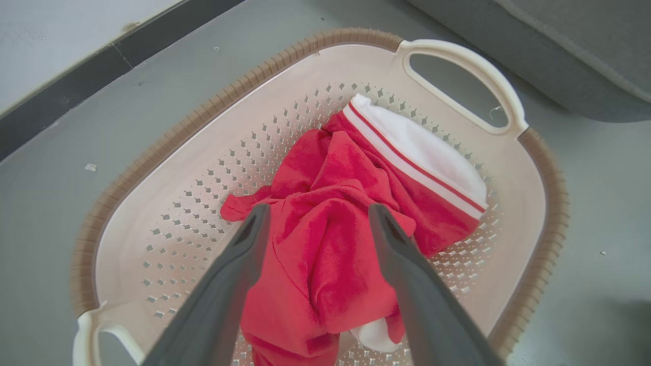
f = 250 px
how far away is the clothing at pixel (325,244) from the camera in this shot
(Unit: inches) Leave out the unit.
6.4
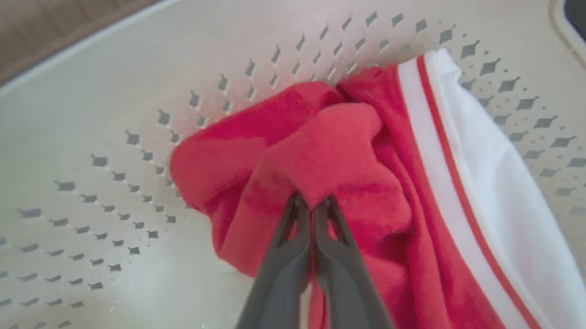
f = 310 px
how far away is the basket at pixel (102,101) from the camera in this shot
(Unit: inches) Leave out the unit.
3.9
